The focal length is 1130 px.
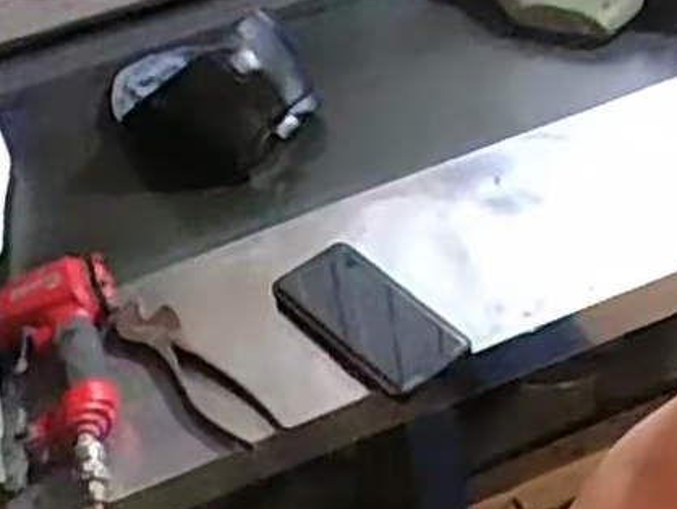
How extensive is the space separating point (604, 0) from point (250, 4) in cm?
41.1

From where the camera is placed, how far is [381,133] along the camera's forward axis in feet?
3.865

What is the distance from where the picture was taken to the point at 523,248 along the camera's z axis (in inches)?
38.53

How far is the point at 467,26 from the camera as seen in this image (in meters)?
1.230

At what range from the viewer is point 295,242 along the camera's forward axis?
1032 mm

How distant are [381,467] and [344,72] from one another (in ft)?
1.599

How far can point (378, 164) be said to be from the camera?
117.8cm

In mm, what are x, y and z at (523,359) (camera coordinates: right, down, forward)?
(154, 87, 931)

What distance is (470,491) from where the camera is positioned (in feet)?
4.622

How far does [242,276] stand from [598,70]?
0.448 metres

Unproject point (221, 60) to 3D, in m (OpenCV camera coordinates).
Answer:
(-0.114, -0.188, 1.126)

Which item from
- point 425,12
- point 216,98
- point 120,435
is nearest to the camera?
point 120,435

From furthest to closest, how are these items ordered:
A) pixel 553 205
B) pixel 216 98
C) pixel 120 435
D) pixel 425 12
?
pixel 425 12 → pixel 216 98 → pixel 553 205 → pixel 120 435

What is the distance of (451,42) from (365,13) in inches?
4.52

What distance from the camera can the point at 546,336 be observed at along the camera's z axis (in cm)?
92.3

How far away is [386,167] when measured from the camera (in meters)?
1.178

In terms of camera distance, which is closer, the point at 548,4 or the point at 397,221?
the point at 397,221

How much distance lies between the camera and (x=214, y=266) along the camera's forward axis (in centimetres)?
102.4

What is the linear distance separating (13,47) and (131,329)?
48.7 cm

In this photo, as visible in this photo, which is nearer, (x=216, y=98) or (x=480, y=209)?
(x=480, y=209)

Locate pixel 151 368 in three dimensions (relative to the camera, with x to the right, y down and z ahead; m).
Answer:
(-0.153, 0.094, 0.928)

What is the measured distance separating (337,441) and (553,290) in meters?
0.220

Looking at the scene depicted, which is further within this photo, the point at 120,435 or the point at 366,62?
the point at 366,62
